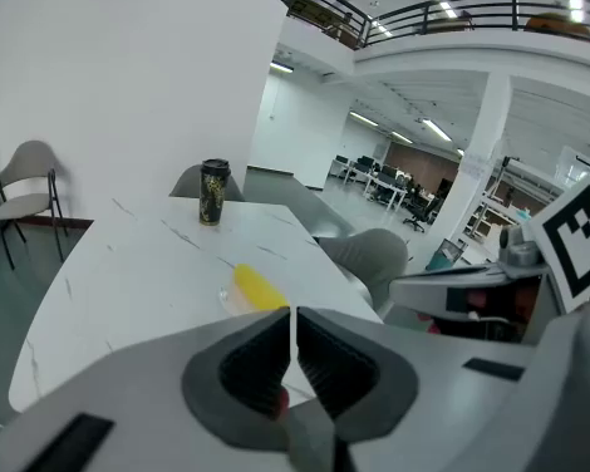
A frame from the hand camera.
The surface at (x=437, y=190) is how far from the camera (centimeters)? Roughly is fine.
I'd estimate 460 cm.
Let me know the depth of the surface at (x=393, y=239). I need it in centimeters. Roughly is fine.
I'd say 77 cm.
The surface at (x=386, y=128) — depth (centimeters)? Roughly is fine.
446 cm, roughly.
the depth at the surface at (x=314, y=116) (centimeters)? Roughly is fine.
I'd say 382 cm.
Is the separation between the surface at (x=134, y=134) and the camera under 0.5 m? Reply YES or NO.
NO
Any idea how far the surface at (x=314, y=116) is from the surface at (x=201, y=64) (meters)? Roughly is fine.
Looks like 3.52 m.
